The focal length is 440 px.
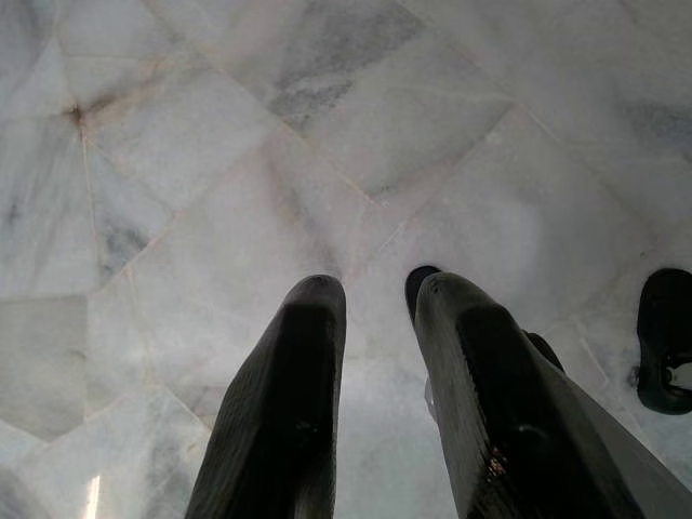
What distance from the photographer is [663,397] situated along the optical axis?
0.593 m

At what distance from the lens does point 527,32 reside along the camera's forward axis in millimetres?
638

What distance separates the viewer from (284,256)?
69.9 centimetres

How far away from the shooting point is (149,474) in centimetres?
75.1

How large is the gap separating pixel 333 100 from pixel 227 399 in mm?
670

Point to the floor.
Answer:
(217, 162)

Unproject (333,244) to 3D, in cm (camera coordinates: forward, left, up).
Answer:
(68.6, 2.5, 2.1)

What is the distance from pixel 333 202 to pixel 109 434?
1.838 feet

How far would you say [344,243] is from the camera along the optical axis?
683 mm

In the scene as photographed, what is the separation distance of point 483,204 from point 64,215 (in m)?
0.708

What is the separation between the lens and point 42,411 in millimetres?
784

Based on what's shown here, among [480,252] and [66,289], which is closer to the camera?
[480,252]

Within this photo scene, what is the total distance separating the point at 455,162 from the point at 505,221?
4.45 inches

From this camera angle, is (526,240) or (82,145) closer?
(526,240)

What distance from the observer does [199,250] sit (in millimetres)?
724

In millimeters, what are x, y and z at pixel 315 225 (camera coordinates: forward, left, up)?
(691, 53, 52)

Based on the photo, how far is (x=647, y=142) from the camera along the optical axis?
24.19 inches

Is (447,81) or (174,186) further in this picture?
(174,186)
